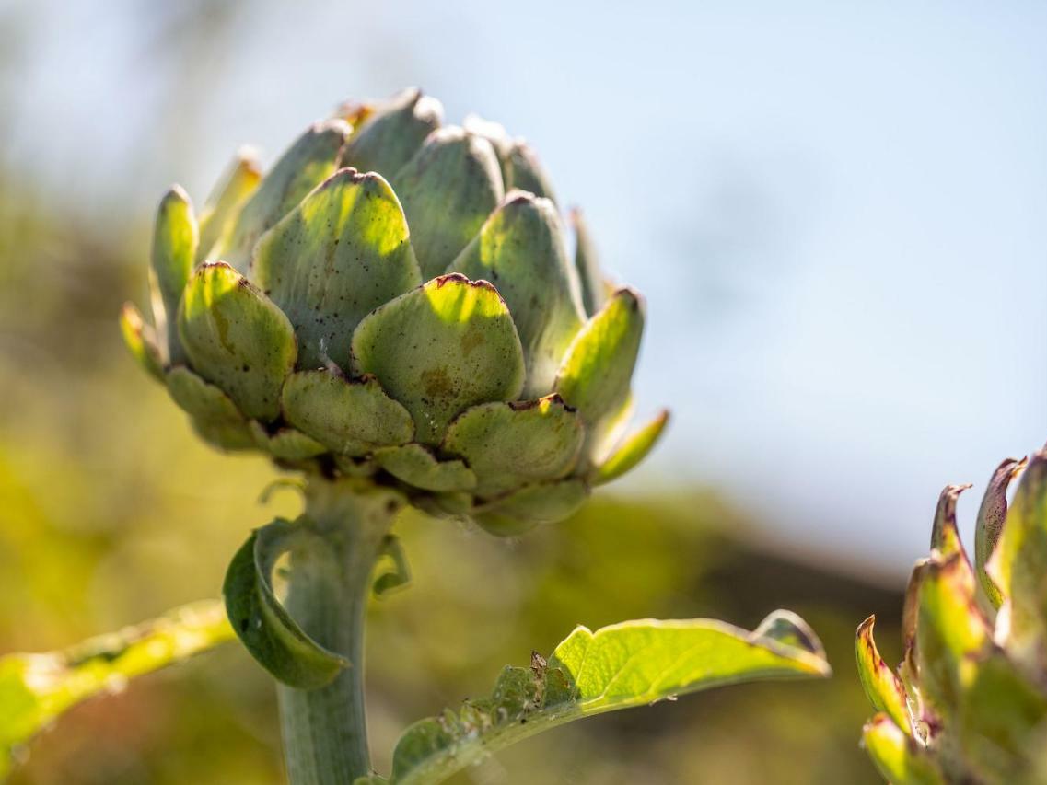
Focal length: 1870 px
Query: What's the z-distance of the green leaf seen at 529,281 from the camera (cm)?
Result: 31.3 centimetres
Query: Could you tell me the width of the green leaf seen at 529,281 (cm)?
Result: 2.0 centimetres
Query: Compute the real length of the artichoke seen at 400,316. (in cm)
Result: 9.0 centimetres
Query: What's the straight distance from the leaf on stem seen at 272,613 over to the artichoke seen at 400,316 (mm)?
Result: 51 millimetres
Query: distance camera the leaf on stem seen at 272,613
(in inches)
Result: 11.7 inches
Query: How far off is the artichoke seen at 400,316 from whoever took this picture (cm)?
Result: 29.8 centimetres
